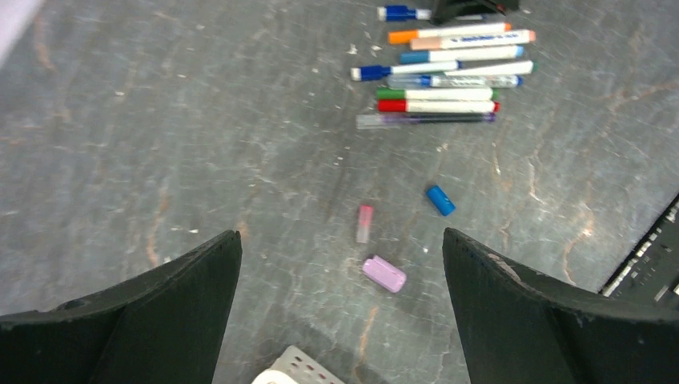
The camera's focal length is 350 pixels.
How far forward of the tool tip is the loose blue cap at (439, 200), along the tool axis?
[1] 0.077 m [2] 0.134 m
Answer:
2
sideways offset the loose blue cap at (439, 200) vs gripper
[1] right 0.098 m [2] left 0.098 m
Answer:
1
